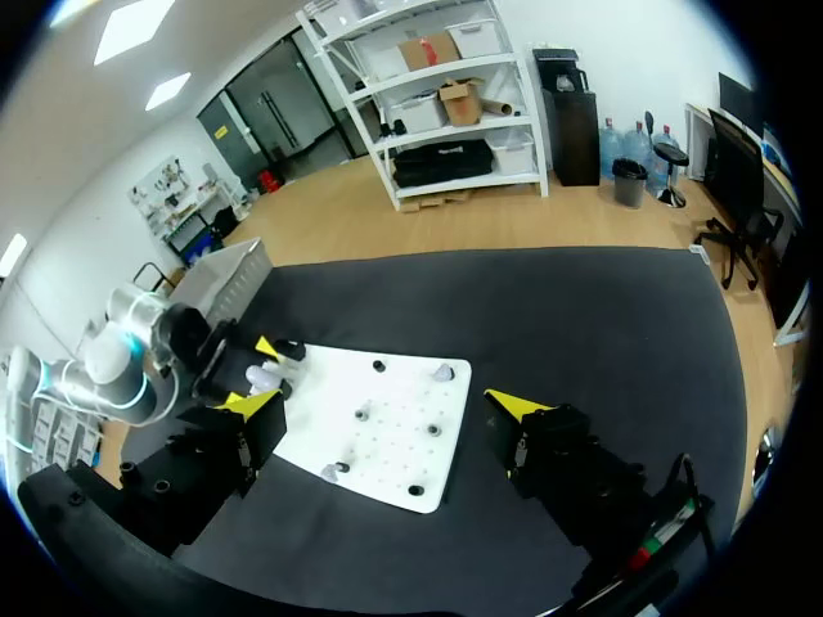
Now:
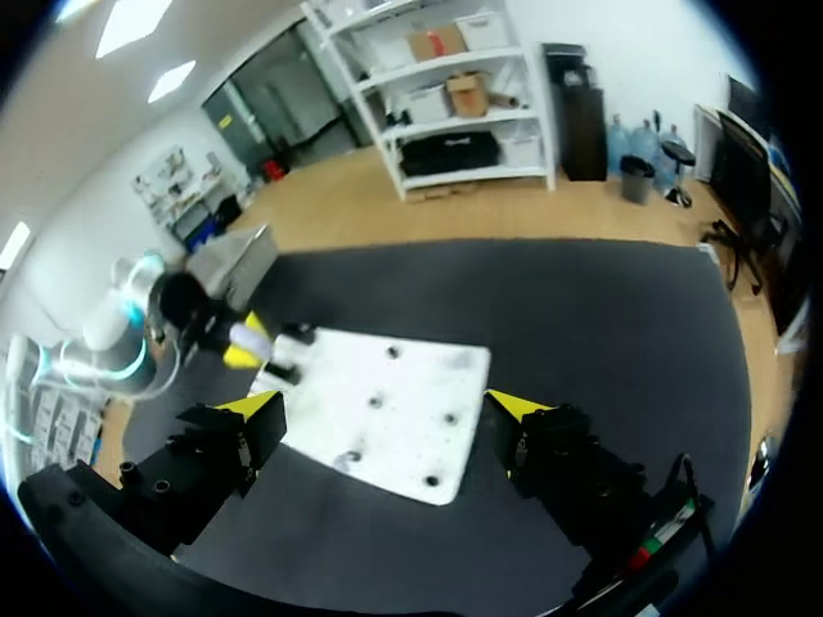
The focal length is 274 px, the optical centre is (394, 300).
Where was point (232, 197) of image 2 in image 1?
[228, 209]
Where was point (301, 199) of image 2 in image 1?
[297, 211]
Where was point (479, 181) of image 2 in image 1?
[472, 190]
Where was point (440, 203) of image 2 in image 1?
[434, 213]
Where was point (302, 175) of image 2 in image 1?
[298, 186]
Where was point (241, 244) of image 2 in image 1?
[235, 258]
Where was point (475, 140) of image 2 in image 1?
[468, 149]
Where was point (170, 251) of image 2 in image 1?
[166, 263]
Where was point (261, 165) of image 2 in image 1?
[257, 176]
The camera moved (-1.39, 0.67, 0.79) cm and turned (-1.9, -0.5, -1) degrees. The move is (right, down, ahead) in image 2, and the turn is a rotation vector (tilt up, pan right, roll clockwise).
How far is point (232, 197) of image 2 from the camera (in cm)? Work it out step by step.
In image 1: (228, 209)
Lens distortion: too large to triangulate
Depth ≈ 354.7 cm
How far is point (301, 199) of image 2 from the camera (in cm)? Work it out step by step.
In image 1: (297, 211)
Lens distortion: too large to triangulate
Depth ≈ 293.0 cm
